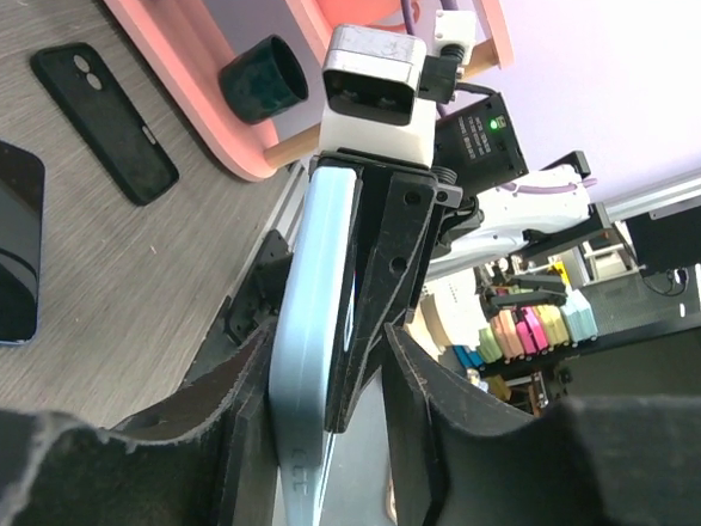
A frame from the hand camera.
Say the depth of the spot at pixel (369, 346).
about 0.225m

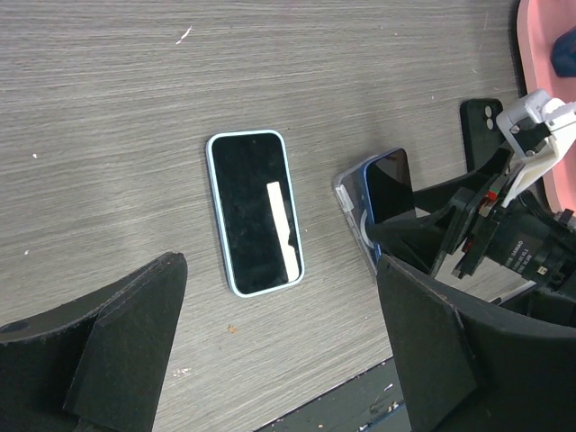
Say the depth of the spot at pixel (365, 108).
about 0.401m

